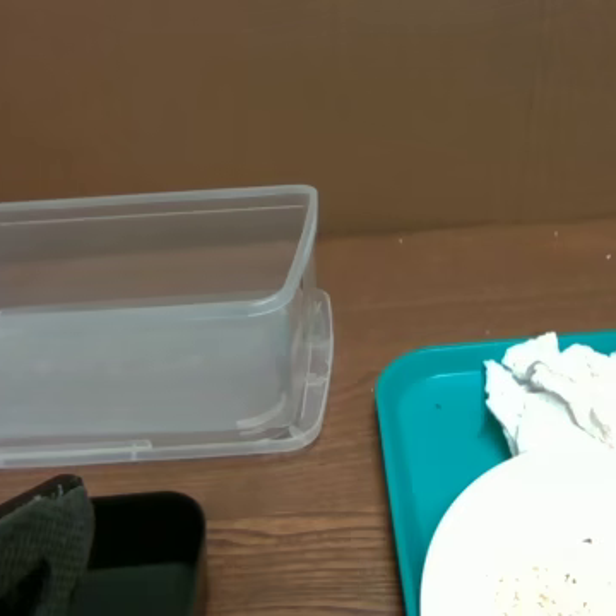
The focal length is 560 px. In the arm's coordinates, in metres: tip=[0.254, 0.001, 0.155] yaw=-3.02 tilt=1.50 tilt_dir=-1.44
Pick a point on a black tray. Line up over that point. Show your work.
Black tray: pixel (136, 548)
Spot straight below the gripper: below the picture
Gap right in the picture ≈ -0.119 m
Gap up in the picture ≈ 0.109 m
Picture right, in the arm's axes = (cos(yaw), sin(yaw)) = (cos(-3.02), sin(-3.02)) = (-0.993, -0.121)
Picture up, in the arm's axes = (-sin(yaw), cos(yaw)) = (0.121, -0.993)
Move = gap right × picture right + gap up × picture up = -0.119 × (-0.993, -0.121) + 0.109 × (0.121, -0.993) = (0.131, -0.094) m
New position = tip + move = (0.254, 0.001) + (0.131, -0.094) = (0.385, -0.093) m
Length of the move = √(0.131² + (-0.094)²) = 0.161 m
Lined up before moving (within 0.02 m)? 0.161 ≥ 0.02, so no
